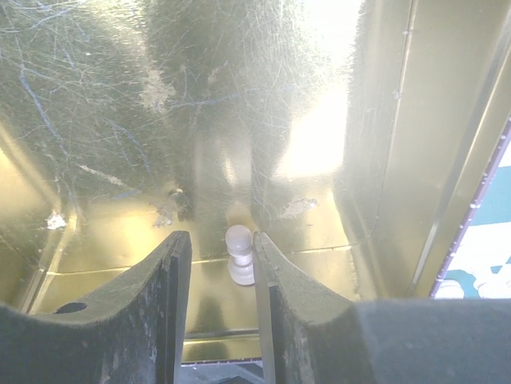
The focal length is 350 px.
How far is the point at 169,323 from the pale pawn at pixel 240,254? Approximately 2 inches.
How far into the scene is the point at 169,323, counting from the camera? Its depth is about 4 inches.
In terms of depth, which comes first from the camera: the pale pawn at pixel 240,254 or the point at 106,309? That would be the point at 106,309.
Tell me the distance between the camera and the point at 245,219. Its depth is about 6 inches.
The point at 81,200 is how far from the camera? I'd say 6 inches.
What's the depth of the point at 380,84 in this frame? The camera is 4 inches from the point at 380,84.
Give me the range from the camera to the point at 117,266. I'd say 7 inches.
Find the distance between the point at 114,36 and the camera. The point at 114,36 sits about 4 inches away.
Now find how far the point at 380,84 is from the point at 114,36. The distance is about 3 inches.
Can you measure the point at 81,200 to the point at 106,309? Best guess: 3 inches.
